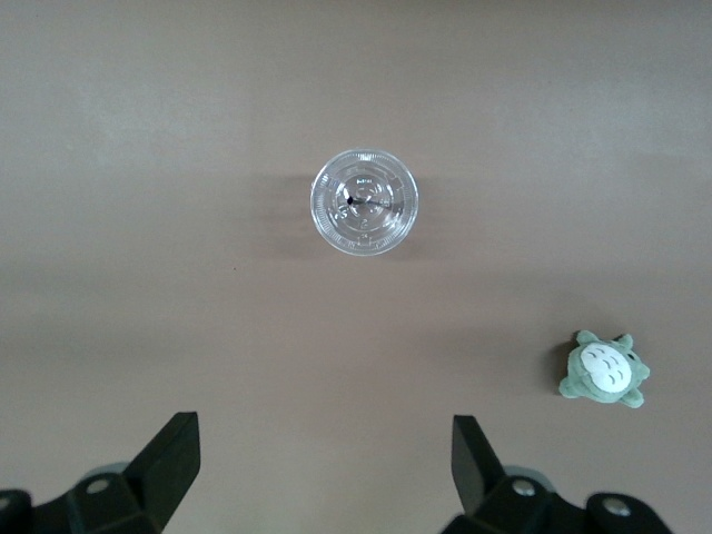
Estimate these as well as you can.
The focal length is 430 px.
[request] I'm trying to figure out if the spot at [389, 183] or the spot at [322, 428] is closer to the camera. Which?
[reply] Closer: the spot at [389, 183]
[request] What's the distance from my viewpoint to the spot at [583, 478] in inches? A rough figure will do.
[reply] Approximately 25 inches.
[request] From the camera, how far is the spot at [115, 178] in inches? A rough figure will do.
[reply] It's about 21 inches away.
[request] Range to the spot at [366, 429] in inches? A rough figure will do.
[reply] The depth is 24 inches.
[request] How far is the spot at [366, 429] away from the spot at [427, 107] in inches? A rough figure will do.
[reply] Estimated: 17 inches.
[request] Find the depth of the spot at [288, 220]. Give it in inches. A rough figure will do.
[reply] Somewhere near 21 inches.
[request] Quick one: depth of the spot at [427, 107] in inches? A rough figure will do.
[reply] Depth: 20 inches.
